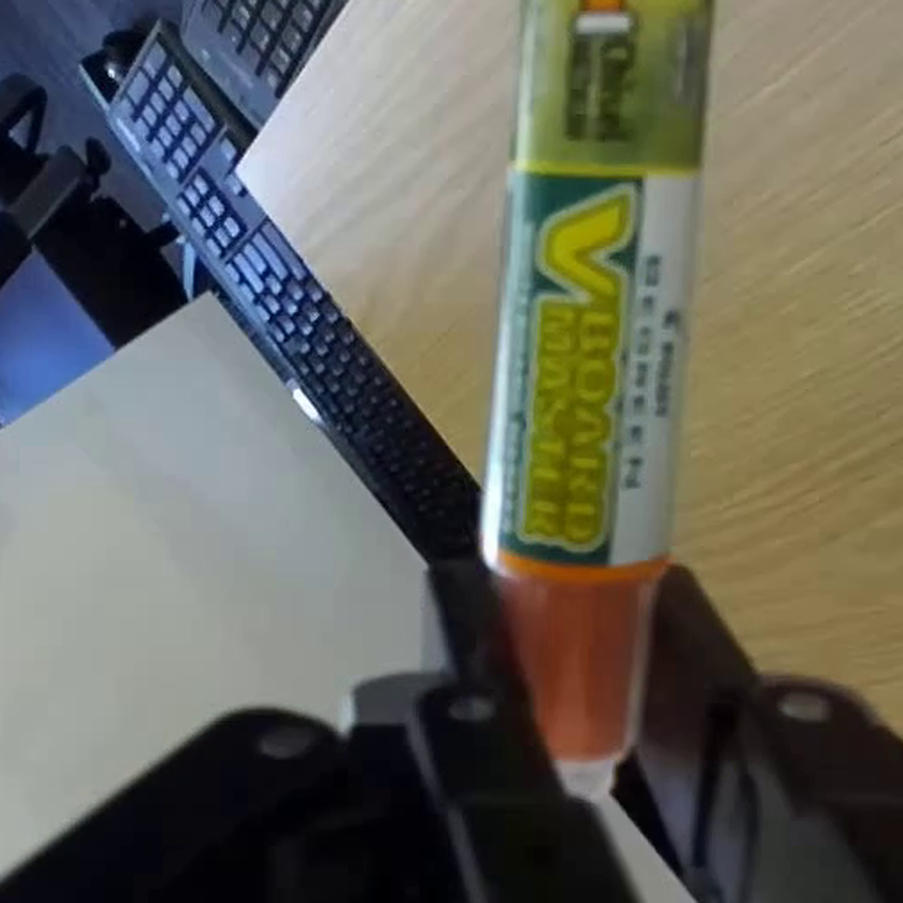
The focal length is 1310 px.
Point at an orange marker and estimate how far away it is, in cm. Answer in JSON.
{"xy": [600, 275], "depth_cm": 14.2}
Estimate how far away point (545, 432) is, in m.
0.148
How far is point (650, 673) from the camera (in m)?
0.161
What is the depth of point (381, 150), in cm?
59.4
